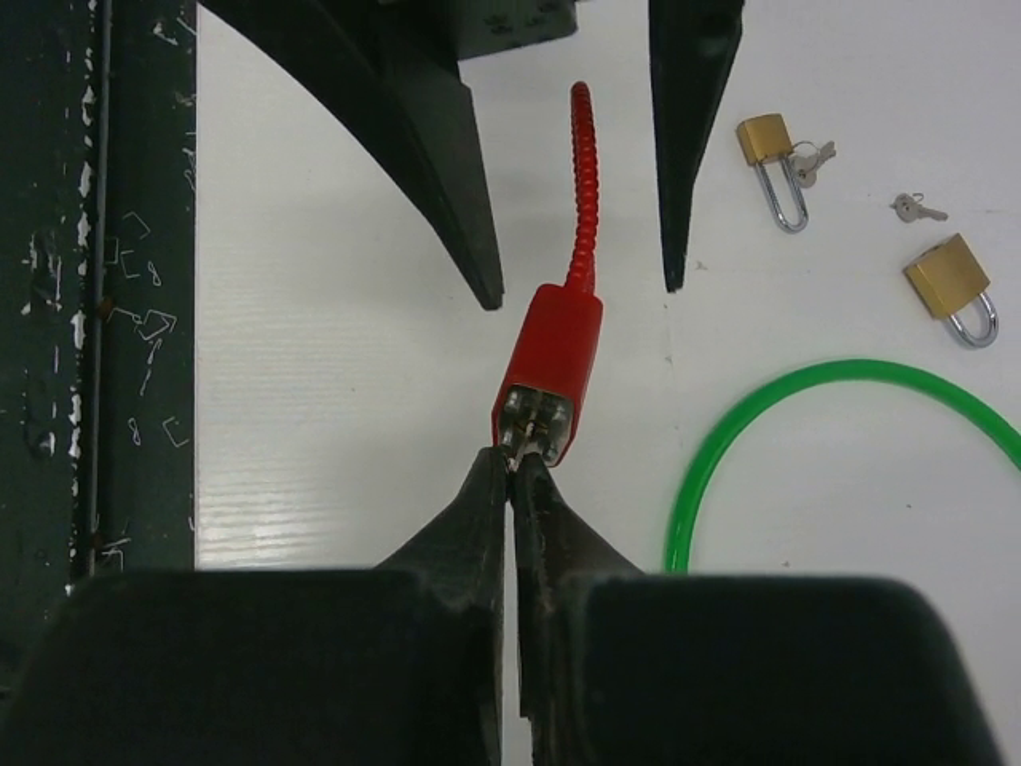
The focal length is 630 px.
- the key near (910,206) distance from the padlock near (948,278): 56 mm.
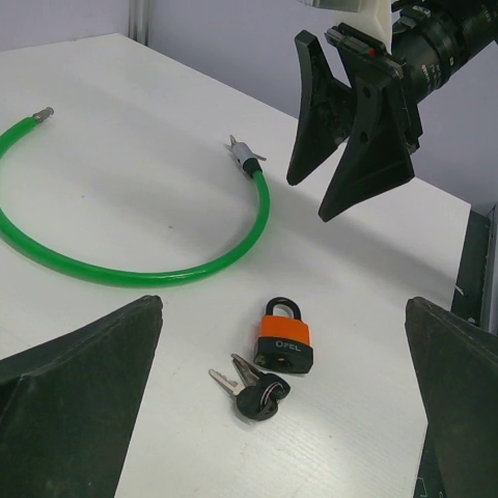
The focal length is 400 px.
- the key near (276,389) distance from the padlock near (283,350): 30 mm.
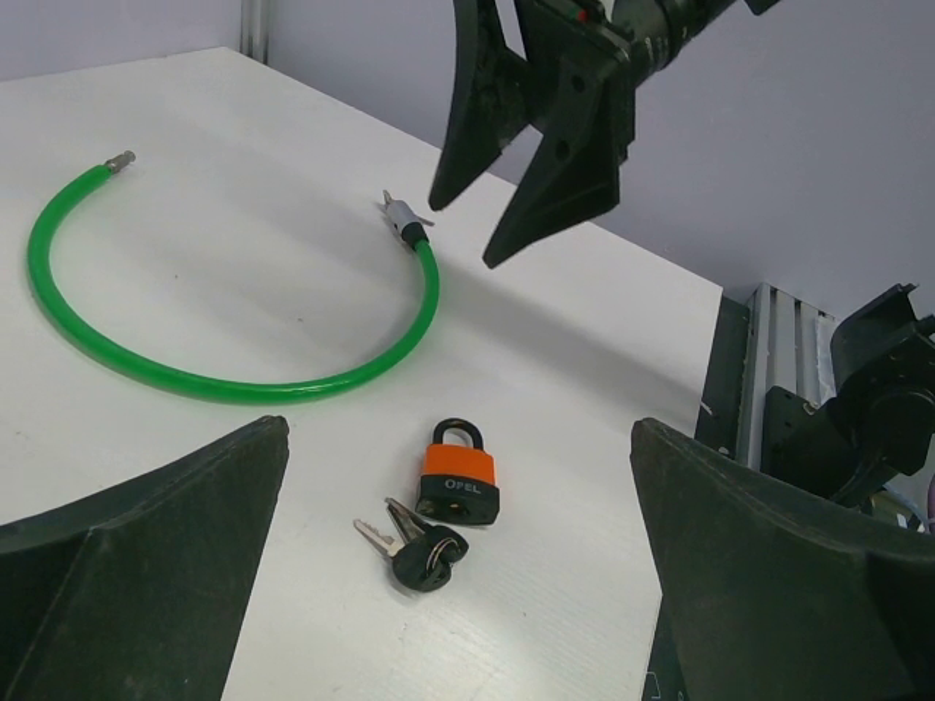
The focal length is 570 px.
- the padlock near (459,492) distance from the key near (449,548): 30 mm.
